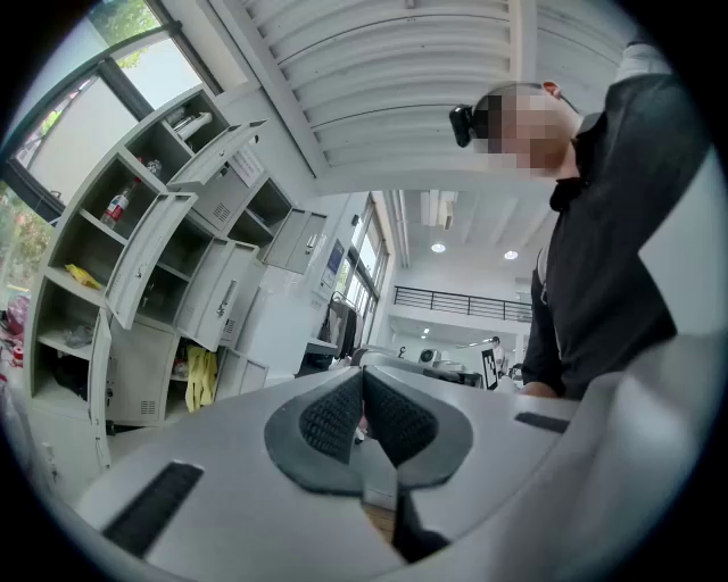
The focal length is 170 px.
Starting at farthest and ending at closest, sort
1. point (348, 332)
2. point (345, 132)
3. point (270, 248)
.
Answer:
point (348, 332)
point (345, 132)
point (270, 248)

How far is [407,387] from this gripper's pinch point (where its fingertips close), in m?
0.036

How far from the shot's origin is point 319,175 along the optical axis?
1.754m

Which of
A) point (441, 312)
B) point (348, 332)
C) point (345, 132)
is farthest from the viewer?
point (441, 312)

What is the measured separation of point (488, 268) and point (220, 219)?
735.9cm

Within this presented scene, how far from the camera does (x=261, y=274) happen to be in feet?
2.864

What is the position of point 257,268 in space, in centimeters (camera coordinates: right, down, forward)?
(-57.7, -10.2, 84.6)

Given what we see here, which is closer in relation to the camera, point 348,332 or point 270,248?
point 270,248

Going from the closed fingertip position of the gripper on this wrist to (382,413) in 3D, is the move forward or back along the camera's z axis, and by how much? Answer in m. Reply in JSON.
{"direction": "back", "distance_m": 0.024}

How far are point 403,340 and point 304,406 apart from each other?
603.9 cm

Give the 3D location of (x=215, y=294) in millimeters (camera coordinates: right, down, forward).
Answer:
(-557, 28, 527)

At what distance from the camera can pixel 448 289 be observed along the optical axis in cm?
577.8

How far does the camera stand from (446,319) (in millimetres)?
5484

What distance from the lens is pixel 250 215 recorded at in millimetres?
797

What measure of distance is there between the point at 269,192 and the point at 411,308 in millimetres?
5425

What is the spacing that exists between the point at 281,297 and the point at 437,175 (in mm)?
1698

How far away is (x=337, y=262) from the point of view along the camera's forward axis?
258.7cm

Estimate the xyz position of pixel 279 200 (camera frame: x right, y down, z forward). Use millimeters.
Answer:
(-533, -554, 954)

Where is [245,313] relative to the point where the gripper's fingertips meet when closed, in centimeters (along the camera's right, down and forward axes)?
(-63.5, 8.4, 68.8)

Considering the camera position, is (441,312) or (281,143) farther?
(441,312)

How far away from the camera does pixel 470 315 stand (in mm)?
5416

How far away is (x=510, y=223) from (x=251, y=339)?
19.923 ft

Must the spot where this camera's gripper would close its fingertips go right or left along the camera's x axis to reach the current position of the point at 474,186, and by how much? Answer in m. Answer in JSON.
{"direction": "right", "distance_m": 1.075}

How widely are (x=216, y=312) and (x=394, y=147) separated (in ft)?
6.394

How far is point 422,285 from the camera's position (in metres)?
5.921

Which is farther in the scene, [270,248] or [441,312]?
[441,312]

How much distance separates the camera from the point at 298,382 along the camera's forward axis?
8.3 centimetres
